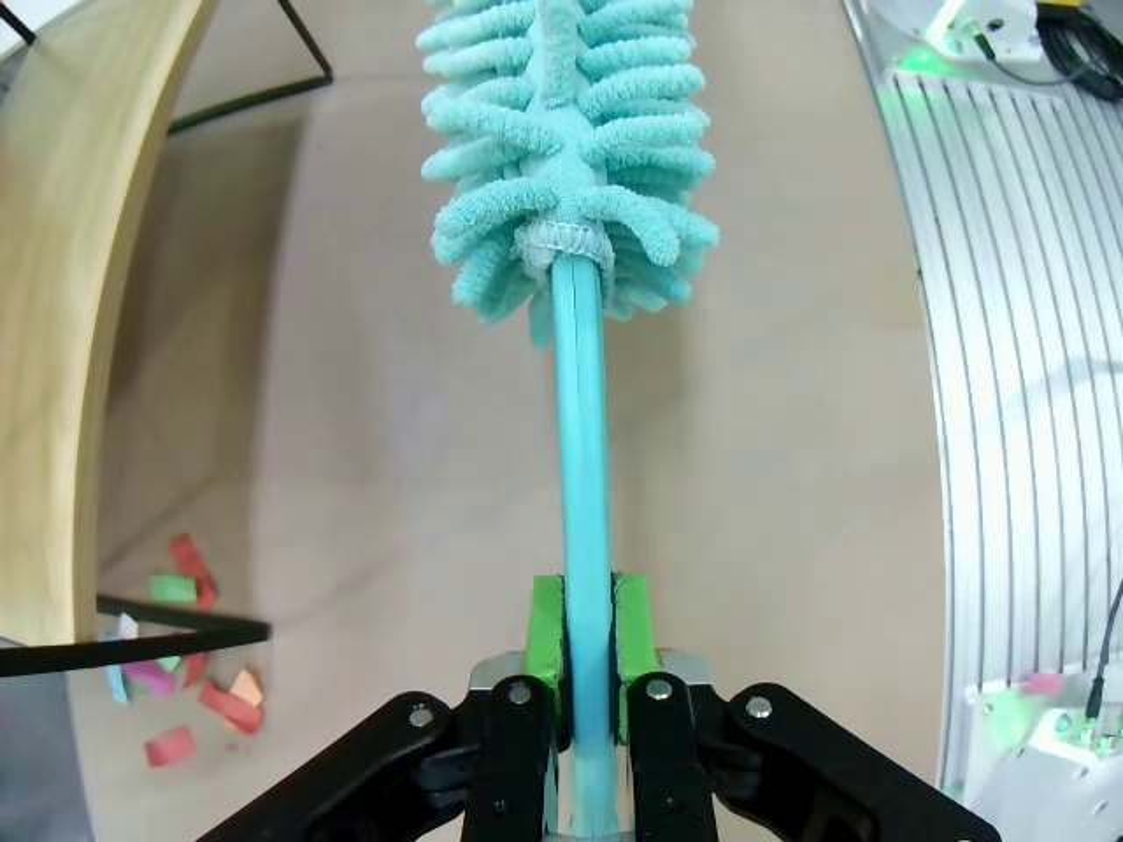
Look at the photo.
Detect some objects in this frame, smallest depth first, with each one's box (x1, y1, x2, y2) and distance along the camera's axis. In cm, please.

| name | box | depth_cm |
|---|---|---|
| green paper piece | [614, 574, 662, 744] | 11.5 |
| wooden shelf | [0, 0, 214, 646] | 24.1 |
| red paper piece | [198, 679, 263, 733] | 33.5 |
| red paper piece | [144, 726, 197, 768] | 33.7 |
| orange paper piece | [230, 668, 265, 707] | 33.8 |
| pink paper piece | [123, 661, 175, 698] | 34.2 |
| red paper piece | [184, 653, 207, 688] | 34.4 |
| blue paper piece | [102, 635, 130, 705] | 34.7 |
| green paper piece | [151, 574, 198, 603] | 35.7 |
| red paper piece | [170, 535, 218, 610] | 36.0 |
| pink paper piece | [1021, 674, 1065, 696] | 39.4 |

